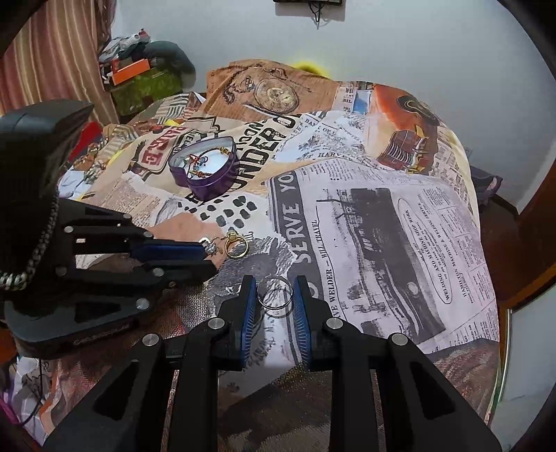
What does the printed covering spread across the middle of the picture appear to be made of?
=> It appears to be made of fabric.
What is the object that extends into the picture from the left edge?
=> A black robotic gripper
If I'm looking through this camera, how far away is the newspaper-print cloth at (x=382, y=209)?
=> That's 209 millimetres.
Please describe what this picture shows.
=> The picture shows a black gripper above a printed cloth surface on which a small purple container and some small ring-like items rest, with assorted belongings in the background.
